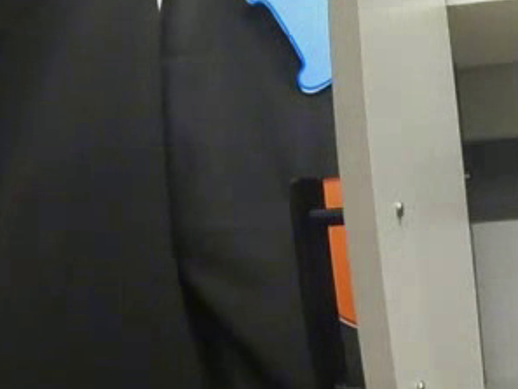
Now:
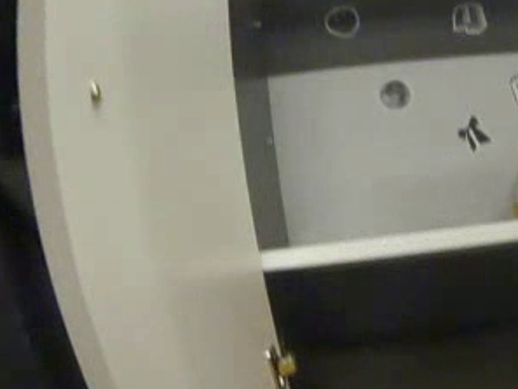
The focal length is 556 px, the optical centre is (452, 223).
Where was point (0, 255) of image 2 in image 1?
[188, 354]
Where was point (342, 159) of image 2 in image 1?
out of view
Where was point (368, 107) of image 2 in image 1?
out of view
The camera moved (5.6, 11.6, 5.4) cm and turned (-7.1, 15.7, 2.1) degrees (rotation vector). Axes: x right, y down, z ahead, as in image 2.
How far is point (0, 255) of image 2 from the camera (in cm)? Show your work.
Same point in image 1: (188, 354)
Lens distortion: too large to triangulate
Depth ≈ 66.0 cm
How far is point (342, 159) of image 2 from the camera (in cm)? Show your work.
Same point in image 1: out of view, so can't triangulate
Depth ≈ 65.5 cm
